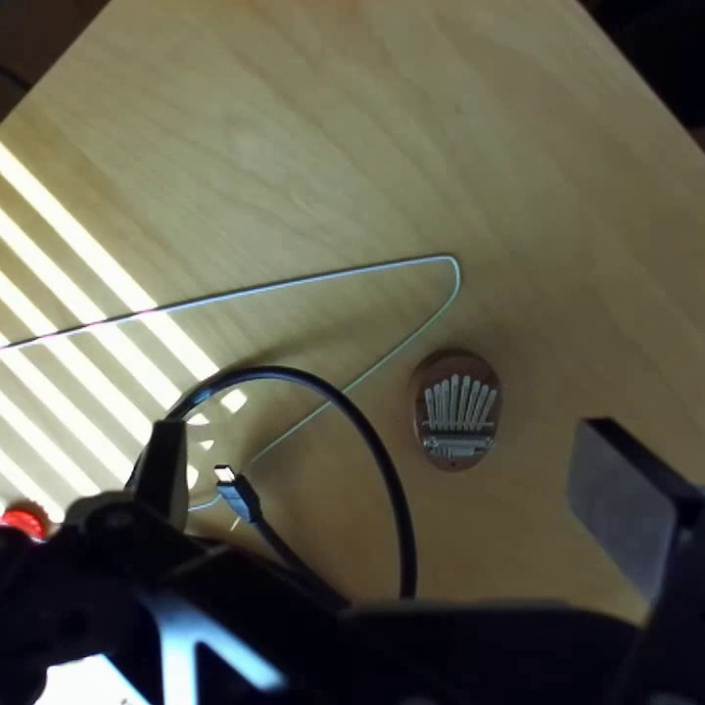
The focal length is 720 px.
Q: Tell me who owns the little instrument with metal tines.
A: The photo can't tell me who owns it.
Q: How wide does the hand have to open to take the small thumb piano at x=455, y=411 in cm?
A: 4.9 cm
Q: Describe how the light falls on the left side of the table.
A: Bright diagonal stripes of light fall across the left side of the table, while the rest is more dimly lit.
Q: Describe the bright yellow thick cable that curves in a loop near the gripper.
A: The thick cable looping near the gripper is black, not bright yellow.
